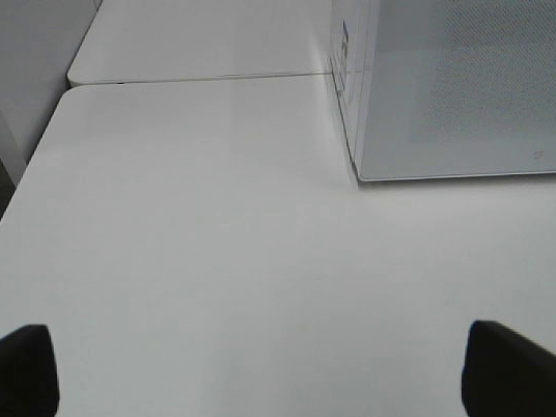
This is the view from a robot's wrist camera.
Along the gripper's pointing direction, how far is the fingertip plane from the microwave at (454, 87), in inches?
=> Close to 14.2 in.
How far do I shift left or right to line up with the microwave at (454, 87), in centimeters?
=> It's 17.5 cm to the right.
